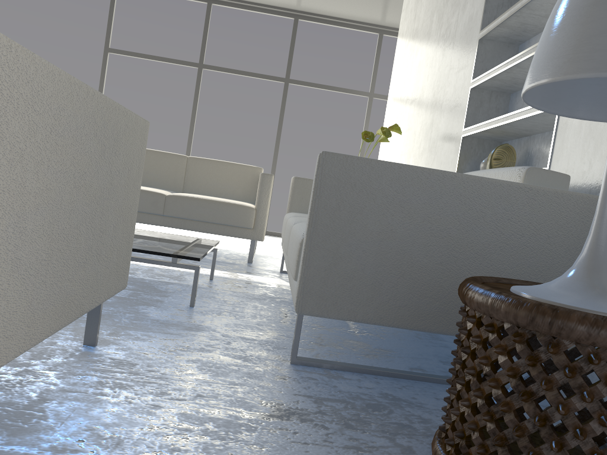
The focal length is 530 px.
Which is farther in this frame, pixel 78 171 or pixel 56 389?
pixel 56 389

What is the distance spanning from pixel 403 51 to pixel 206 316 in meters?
3.46

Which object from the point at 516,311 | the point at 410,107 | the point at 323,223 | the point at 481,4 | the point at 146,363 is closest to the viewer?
the point at 516,311

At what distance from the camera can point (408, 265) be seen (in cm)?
141

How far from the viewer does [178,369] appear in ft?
4.21

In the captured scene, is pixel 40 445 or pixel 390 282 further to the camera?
pixel 390 282

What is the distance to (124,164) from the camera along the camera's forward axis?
3.85 ft

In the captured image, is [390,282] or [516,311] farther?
[390,282]

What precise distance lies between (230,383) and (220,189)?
111 inches

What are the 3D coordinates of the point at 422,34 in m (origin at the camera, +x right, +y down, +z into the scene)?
(0.89, -1.44, 3.93)

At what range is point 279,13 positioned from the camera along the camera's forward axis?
5.80 meters

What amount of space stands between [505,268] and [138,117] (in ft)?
3.36

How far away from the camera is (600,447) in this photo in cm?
77

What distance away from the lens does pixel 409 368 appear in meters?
1.59

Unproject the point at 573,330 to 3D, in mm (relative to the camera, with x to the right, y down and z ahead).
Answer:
(393, 150, 765)

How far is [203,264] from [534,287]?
230 cm

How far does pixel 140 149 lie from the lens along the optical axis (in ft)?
4.24

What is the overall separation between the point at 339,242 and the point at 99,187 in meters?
0.63

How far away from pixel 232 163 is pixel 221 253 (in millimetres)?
724

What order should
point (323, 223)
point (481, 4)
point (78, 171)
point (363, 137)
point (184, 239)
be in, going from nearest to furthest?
point (78, 171)
point (323, 223)
point (184, 239)
point (481, 4)
point (363, 137)

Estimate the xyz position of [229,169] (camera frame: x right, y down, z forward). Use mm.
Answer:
(-557, -437, 3933)

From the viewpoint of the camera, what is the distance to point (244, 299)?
2235 mm

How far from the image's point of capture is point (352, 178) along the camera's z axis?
1384 millimetres
